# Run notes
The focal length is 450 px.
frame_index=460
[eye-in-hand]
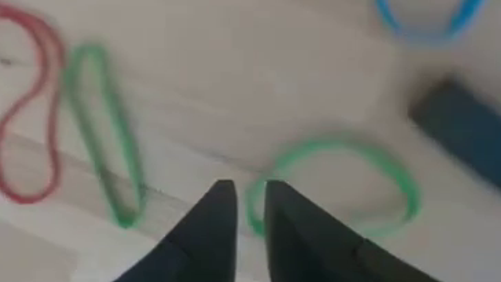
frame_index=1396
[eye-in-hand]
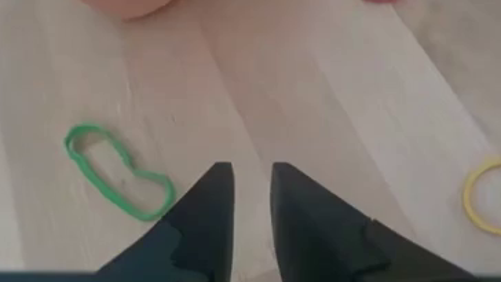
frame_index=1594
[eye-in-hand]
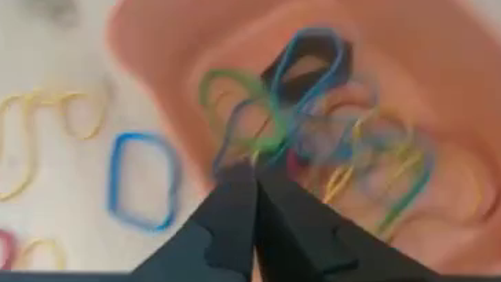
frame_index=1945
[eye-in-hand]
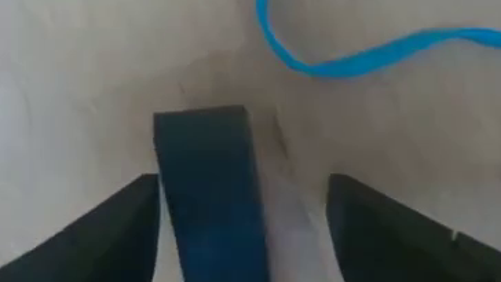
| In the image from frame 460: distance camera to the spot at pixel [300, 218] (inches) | 3.2 |
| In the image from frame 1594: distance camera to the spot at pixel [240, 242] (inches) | 2.8 |
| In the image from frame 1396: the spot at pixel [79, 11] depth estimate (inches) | 11.0 |
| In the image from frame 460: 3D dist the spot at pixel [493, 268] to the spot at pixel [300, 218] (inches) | 6.3 |
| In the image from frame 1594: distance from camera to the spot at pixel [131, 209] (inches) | 10.9 |
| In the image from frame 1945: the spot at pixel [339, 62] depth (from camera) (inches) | 3.9 |
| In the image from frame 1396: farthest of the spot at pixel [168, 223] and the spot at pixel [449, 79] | spot at pixel [449, 79] |
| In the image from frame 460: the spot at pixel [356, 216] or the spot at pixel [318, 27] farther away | spot at pixel [356, 216] |
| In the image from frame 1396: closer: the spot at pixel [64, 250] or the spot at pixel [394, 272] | spot at pixel [394, 272] |
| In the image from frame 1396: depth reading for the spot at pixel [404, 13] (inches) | 9.0 |
